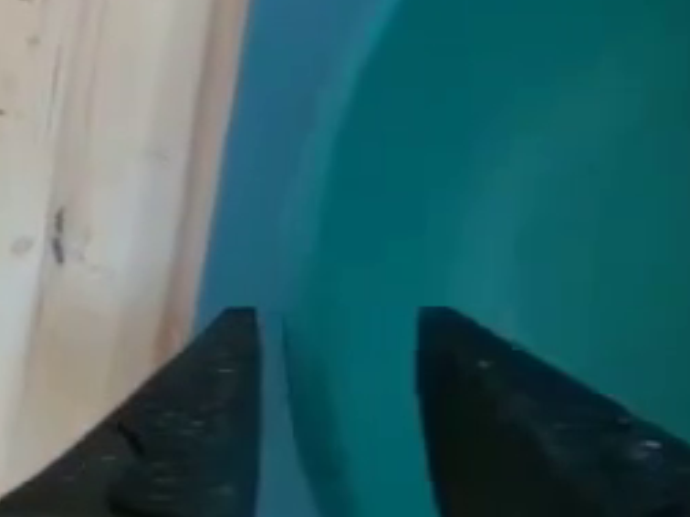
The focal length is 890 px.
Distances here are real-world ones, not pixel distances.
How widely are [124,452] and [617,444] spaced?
39mm

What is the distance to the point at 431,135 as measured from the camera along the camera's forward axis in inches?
5.14

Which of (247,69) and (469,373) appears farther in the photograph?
(247,69)

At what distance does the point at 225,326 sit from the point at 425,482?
0.045 meters

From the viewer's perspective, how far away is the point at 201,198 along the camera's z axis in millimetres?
169

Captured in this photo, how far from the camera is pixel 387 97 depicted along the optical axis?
114 mm

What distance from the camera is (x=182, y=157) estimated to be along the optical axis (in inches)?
6.63

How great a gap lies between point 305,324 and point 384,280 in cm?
2.7

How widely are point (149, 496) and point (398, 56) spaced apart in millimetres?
69

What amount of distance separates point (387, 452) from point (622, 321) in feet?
0.185

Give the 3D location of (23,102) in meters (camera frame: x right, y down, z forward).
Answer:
(-0.063, -0.030, 0.166)

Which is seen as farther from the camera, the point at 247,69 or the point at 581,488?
the point at 247,69

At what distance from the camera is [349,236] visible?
116 mm

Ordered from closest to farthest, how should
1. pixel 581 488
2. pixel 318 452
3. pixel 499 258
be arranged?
1. pixel 581 488
2. pixel 318 452
3. pixel 499 258

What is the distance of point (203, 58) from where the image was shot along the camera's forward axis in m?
0.169

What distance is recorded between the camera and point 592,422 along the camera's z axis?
0.077m

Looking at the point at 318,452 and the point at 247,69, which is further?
the point at 247,69

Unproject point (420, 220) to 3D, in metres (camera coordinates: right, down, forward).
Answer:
(0.011, -0.006, 0.136)

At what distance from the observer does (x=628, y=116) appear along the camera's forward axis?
0.153 m

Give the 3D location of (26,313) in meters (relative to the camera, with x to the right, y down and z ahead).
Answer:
(-0.062, 0.011, 0.167)

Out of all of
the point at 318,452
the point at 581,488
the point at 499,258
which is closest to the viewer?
the point at 581,488

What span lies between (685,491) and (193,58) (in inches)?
5.04

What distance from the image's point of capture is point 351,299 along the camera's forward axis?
0.394ft
